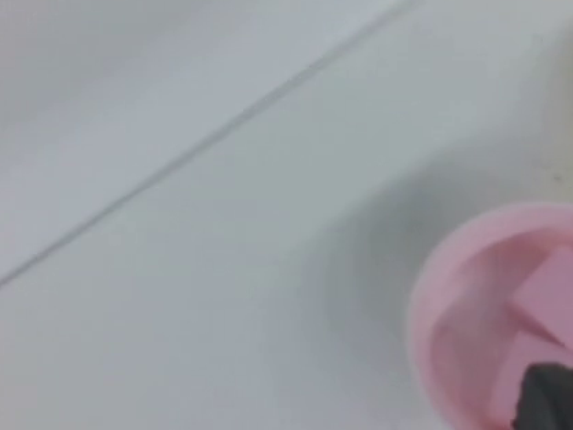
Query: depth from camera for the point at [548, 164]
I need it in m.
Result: 0.463 m
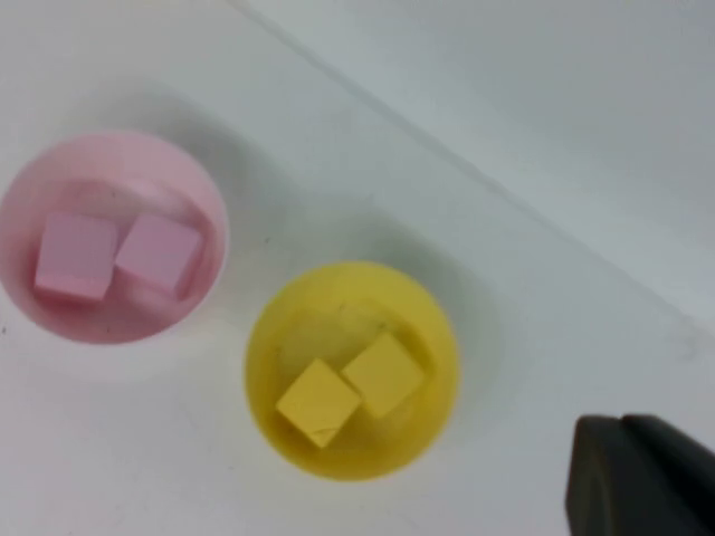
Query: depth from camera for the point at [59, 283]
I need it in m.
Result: 0.377 m
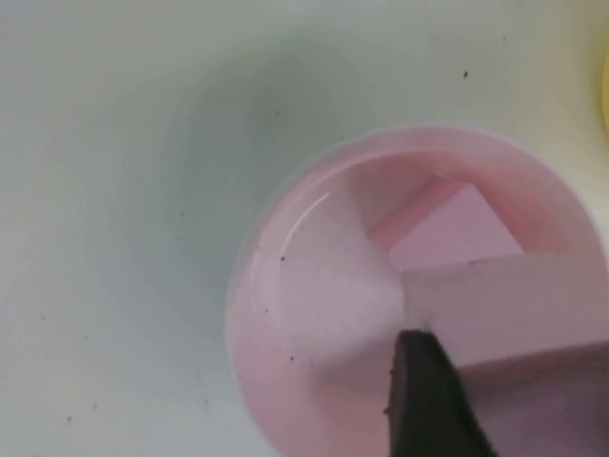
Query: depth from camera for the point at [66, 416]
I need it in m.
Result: 0.270 m
